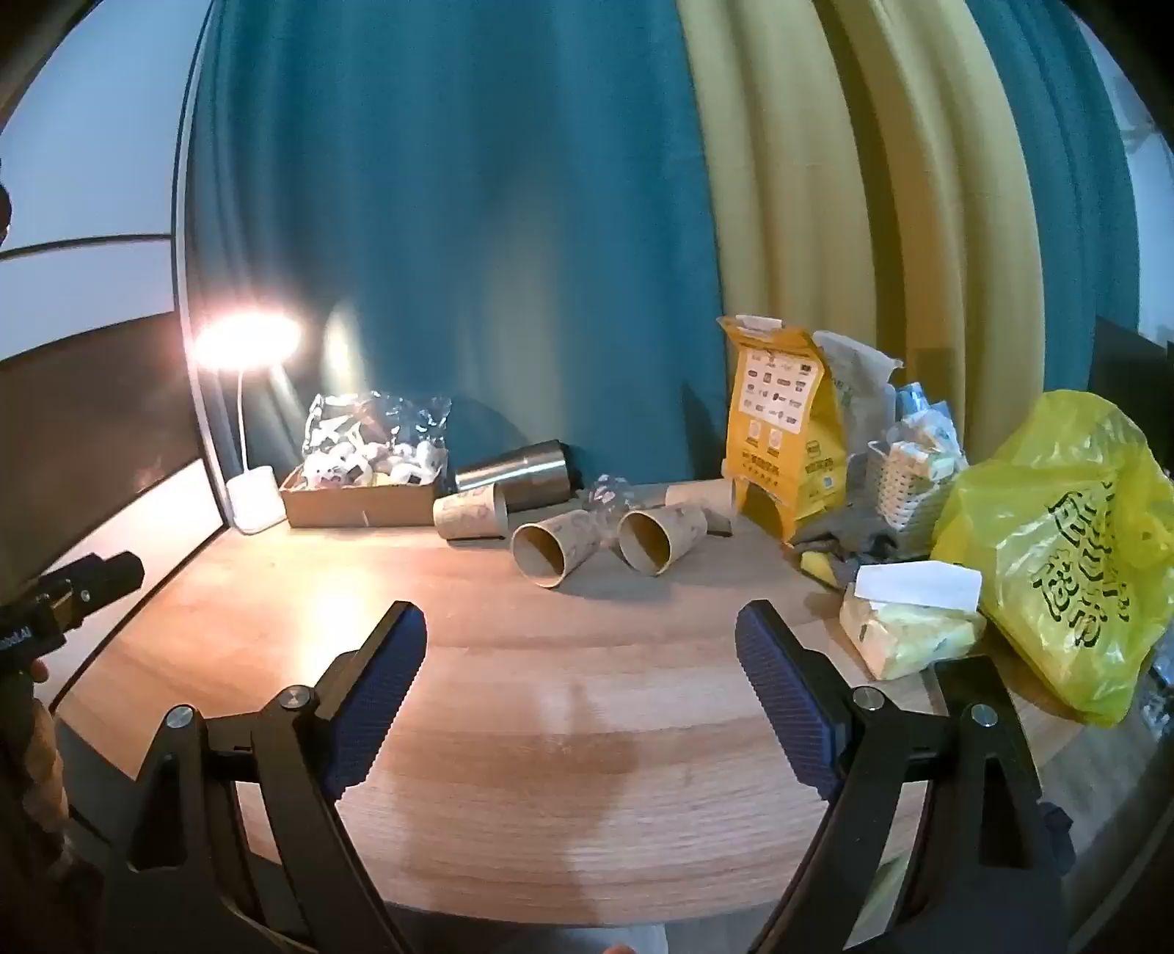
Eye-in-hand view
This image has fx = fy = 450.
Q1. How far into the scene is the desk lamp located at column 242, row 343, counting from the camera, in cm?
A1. 48cm.

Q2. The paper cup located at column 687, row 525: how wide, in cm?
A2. 10cm.

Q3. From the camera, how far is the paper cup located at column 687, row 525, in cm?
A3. 48cm.

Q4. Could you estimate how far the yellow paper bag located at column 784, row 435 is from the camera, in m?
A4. 0.47m.

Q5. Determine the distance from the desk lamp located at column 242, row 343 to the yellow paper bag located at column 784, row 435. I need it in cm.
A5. 72cm.

